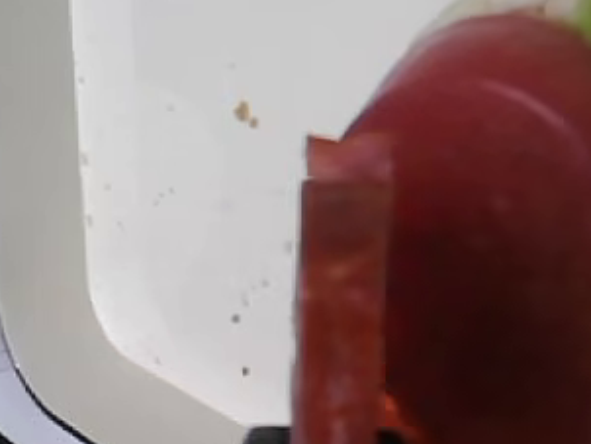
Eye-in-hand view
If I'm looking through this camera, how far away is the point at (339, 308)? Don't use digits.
Three inches.
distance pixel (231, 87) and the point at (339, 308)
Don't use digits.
Five inches.
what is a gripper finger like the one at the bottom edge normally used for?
It's used to grasp and hold objects so they can be picked up and moved.
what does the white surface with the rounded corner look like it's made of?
Probably smooth plastic
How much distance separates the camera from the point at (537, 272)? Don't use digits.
Five inches.
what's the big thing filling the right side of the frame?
It's a large, rounded, dark red object with a smooth surface, partly out of frame.
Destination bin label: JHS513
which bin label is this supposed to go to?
It should go to the bin labelled JHS513.
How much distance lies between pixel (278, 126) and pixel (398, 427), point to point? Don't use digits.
Three inches.
